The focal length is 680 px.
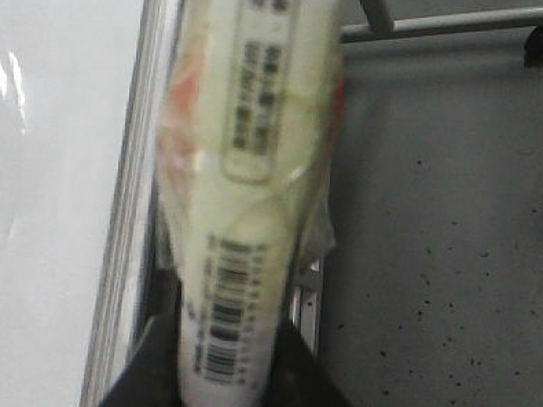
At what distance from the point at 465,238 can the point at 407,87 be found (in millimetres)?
281

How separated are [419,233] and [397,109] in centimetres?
22.2

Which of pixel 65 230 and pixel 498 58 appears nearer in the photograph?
pixel 65 230

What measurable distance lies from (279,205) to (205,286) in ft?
0.051

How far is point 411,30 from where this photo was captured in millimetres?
1173

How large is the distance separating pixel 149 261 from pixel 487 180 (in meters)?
0.911

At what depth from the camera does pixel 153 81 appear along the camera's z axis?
0.319 meters

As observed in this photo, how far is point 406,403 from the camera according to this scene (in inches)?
41.87

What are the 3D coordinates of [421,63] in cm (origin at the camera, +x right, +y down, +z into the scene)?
(26.0, -24.4, 119.7)

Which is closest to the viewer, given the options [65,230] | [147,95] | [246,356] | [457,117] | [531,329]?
[246,356]

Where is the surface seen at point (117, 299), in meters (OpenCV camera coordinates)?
(-0.067, 0.042, 0.295)

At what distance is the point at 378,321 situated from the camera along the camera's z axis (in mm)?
1107

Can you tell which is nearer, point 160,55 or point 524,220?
point 160,55

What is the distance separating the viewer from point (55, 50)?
29.7cm

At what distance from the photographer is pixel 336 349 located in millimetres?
1111

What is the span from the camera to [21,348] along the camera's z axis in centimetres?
27.3

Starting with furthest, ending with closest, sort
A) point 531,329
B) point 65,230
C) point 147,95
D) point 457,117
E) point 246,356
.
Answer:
point 457,117
point 531,329
point 147,95
point 65,230
point 246,356

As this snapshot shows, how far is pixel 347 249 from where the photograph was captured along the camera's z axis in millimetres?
1153

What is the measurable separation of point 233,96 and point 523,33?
1.187 meters

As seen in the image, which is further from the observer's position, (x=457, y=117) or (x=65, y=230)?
(x=457, y=117)

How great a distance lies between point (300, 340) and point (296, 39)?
0.049 m

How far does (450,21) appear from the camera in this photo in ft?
3.775

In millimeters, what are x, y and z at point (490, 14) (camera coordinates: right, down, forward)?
(357, -311, 1135)
